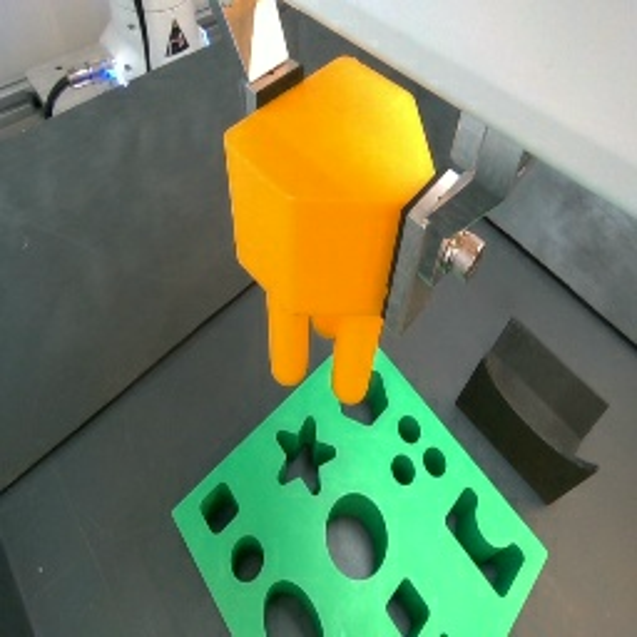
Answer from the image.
[INFO] farther from camera (point [274, 215] vs point [556, 538]): point [556, 538]
[INFO] point [556, 538] / point [274, 235] distance (inches): 16.1
[INFO] point [583, 255] behind point [297, 367] (depth) (inches): 13.1
[INFO] depth to point [274, 235] (inches): 4.9
[INFO] point [399, 359] camera depth (inches): 18.4
[INFO] distance from camera to point [618, 605] (inches): 14.2
